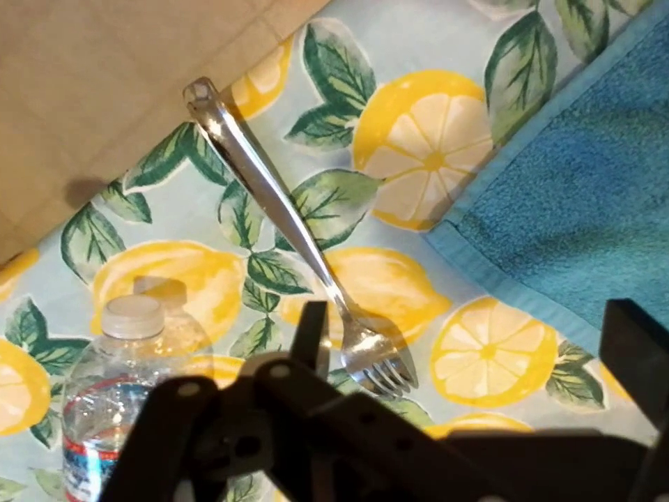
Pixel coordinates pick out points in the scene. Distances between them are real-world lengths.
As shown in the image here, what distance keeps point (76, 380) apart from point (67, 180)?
2.917ft

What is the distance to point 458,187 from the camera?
0.832ft

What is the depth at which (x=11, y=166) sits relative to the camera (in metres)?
1.026

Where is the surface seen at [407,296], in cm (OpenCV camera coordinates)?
(4.0, 2.5, 27.8)

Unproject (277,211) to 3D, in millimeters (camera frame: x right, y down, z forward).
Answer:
(-27, -19, 253)

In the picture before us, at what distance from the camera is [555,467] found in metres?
0.085

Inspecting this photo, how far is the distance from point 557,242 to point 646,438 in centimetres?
15.5

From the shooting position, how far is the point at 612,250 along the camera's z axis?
0.258m

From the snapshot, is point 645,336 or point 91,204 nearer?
point 645,336

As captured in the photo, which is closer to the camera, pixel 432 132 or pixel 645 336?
pixel 645 336

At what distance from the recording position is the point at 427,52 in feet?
0.753

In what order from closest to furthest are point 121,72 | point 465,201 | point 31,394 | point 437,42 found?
point 437,42 → point 465,201 → point 31,394 → point 121,72

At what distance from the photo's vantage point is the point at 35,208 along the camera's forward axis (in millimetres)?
1056

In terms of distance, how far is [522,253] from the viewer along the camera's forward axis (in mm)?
262

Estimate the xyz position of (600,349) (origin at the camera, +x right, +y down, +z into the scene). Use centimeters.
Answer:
(8.5, 3.1, 15.7)

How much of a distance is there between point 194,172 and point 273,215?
43mm

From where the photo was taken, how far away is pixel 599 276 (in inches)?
10.40

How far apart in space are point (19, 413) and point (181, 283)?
144 mm

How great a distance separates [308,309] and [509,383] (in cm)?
19.6

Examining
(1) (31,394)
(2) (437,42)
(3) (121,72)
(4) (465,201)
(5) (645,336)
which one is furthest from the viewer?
(3) (121,72)

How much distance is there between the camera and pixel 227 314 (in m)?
0.283

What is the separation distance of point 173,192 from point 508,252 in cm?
17.2

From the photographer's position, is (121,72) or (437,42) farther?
(121,72)
